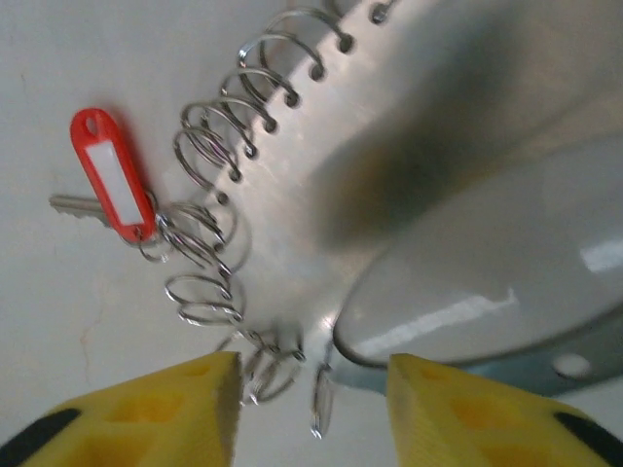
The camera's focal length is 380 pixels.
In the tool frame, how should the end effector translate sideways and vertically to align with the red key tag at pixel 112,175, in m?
0.070 m to the left, then 0.031 m up.
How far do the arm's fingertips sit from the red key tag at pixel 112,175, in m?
0.096 m.
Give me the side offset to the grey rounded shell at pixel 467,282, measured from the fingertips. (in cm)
4.4 cm to the right.
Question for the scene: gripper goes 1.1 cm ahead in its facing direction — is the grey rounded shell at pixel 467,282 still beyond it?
Yes.
